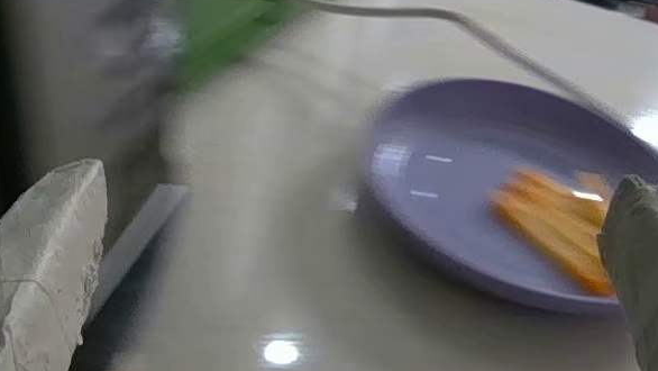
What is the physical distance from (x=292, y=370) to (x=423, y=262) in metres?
0.10

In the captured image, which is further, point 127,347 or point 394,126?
point 394,126

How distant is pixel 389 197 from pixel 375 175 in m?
0.02

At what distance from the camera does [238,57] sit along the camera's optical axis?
0.50 metres

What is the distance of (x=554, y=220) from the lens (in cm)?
40.7

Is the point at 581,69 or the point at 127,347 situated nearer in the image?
the point at 127,347

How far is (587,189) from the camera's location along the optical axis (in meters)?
0.44

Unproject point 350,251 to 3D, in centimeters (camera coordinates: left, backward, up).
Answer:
(-1.0, -37.4, -3.4)

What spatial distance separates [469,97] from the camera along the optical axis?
0.47 m

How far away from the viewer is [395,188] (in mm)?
411

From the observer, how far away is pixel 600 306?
34.7 cm

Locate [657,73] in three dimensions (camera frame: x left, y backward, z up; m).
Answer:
(-0.258, -0.595, 0.087)

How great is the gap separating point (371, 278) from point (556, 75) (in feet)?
0.90

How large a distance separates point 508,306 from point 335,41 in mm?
253

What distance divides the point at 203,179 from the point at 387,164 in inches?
4.09

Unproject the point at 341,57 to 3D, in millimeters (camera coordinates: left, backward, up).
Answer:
(-8, -521, 89)

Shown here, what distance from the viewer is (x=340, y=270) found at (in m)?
0.36

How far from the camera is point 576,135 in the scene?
0.47 metres

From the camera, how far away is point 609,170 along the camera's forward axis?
1.495 ft

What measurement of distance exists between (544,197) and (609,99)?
0.17 meters
